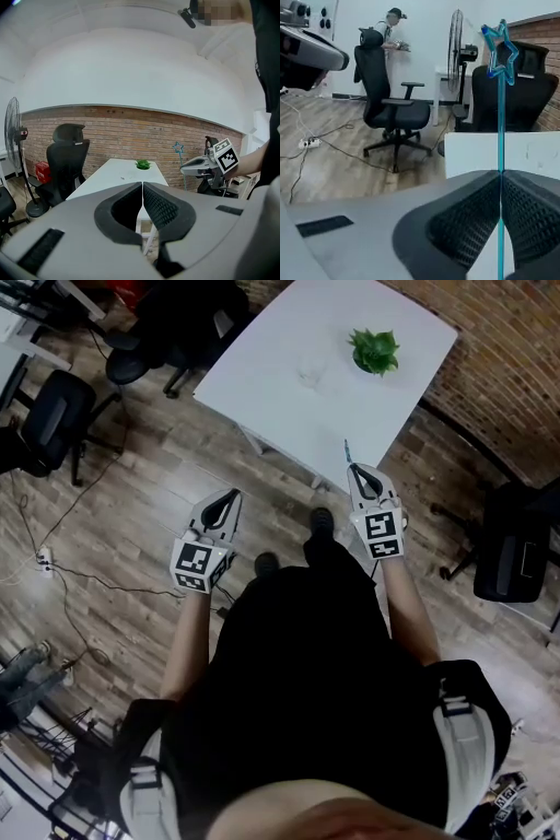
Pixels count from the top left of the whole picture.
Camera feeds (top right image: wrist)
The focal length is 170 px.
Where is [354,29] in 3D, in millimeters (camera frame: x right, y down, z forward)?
(-1237, -1698, 2629)

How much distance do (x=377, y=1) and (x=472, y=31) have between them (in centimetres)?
172.3

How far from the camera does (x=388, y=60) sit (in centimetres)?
281.9

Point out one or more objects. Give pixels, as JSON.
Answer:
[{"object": "star stick", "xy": [500, 145]}]

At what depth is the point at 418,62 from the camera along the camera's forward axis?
109.90 inches

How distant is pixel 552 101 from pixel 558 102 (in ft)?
0.20

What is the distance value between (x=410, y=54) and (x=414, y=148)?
1.68 metres

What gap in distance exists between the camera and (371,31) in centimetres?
140.0

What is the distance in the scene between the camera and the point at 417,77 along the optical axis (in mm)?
2904

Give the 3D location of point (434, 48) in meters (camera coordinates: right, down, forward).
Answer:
(0.156, -1.522, 2.657)

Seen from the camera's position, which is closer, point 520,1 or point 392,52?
point 520,1

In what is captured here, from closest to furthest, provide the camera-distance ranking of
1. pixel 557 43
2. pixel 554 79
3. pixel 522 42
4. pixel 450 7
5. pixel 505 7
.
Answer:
pixel 522 42 → pixel 554 79 → pixel 557 43 → pixel 505 7 → pixel 450 7

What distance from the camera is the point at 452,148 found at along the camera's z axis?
58.6 cm

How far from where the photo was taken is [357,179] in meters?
1.58

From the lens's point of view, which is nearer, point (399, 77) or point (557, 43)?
point (557, 43)

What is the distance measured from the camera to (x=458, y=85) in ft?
5.33

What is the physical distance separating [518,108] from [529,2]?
984 millimetres

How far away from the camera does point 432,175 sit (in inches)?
62.33
